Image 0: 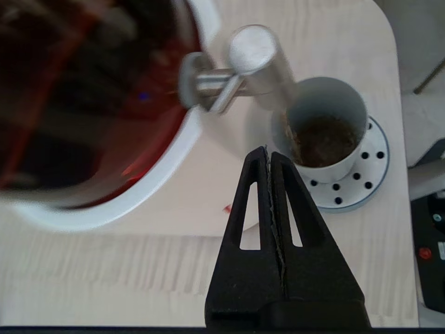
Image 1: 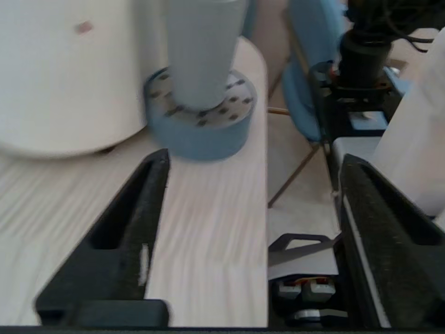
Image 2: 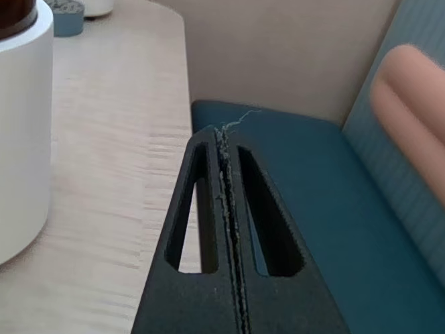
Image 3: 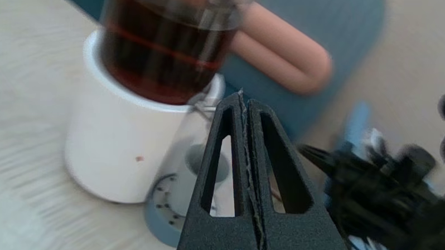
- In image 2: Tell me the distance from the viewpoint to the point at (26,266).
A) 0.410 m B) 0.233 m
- A) 0.410 m
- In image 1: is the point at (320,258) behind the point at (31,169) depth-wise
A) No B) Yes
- B) Yes
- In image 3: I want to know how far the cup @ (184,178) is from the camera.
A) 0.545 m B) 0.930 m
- A) 0.545 m
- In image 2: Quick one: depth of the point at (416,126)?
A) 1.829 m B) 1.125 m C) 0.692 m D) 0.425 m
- B) 1.125 m
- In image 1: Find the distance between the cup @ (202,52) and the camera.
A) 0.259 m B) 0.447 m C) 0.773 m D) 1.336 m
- A) 0.259 m
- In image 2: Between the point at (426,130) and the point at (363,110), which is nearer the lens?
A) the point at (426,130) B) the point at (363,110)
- A) the point at (426,130)
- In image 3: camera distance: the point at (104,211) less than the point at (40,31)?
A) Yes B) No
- A) Yes
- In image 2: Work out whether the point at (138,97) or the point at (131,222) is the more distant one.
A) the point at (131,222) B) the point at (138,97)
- B) the point at (138,97)
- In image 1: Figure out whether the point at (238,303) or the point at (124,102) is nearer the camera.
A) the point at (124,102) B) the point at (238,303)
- B) the point at (238,303)
